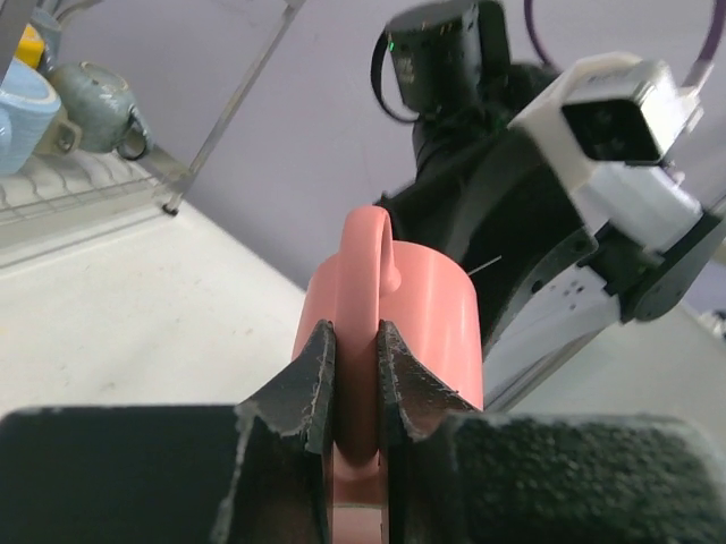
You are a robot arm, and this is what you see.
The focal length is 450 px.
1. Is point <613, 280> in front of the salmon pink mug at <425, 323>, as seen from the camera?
no
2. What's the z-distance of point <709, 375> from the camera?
27.2 inches
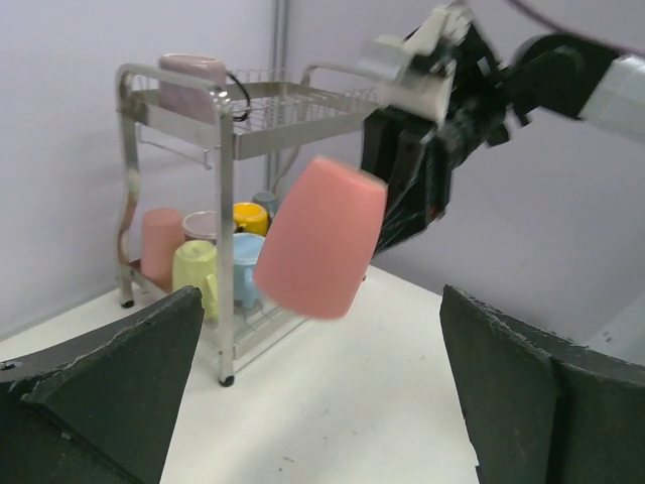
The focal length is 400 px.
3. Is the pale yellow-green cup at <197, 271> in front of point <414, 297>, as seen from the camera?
yes
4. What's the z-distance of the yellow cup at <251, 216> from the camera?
30.7 inches
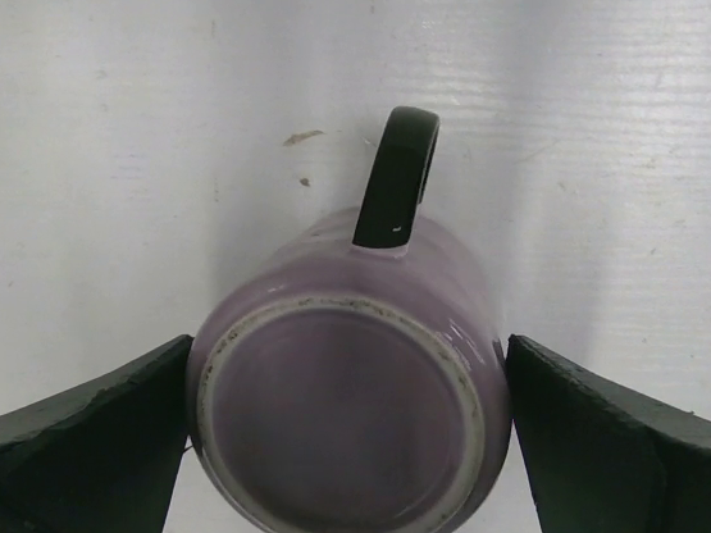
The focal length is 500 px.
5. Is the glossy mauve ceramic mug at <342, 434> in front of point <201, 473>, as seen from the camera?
yes
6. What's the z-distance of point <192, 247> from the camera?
8.1 inches
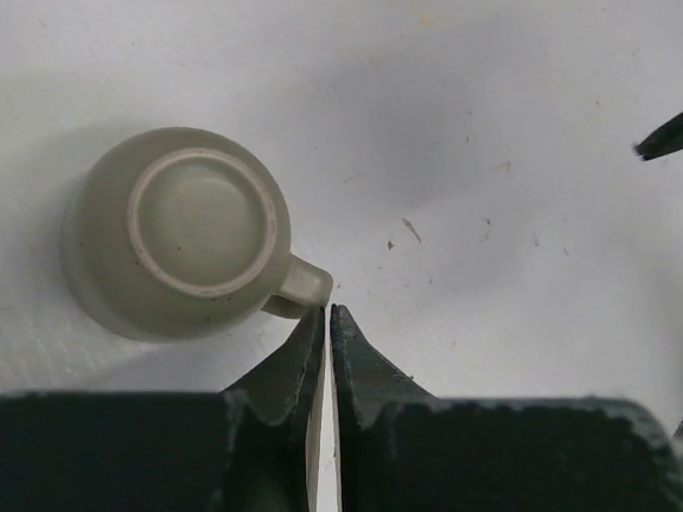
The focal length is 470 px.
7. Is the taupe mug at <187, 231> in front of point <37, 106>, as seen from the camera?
yes
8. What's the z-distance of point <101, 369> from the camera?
5.9 inches
